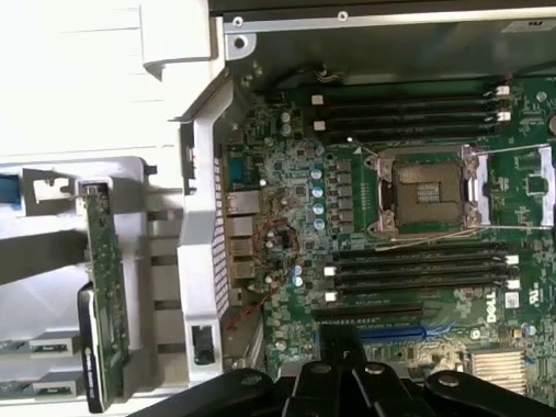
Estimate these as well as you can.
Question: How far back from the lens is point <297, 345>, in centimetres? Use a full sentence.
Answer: The camera sees point <297, 345> at a depth of 36 cm.

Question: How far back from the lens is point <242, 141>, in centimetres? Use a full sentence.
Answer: The camera sees point <242, 141> at a depth of 36 cm.

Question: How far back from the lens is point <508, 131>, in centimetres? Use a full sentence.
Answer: The camera sees point <508, 131> at a depth of 35 cm.

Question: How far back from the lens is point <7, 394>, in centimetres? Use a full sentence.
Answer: The camera sees point <7, 394> at a depth of 36 cm.

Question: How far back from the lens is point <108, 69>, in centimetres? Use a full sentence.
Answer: The camera sees point <108, 69> at a depth of 38 cm.

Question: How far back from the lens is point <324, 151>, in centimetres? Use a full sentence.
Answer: The camera sees point <324, 151> at a depth of 36 cm.

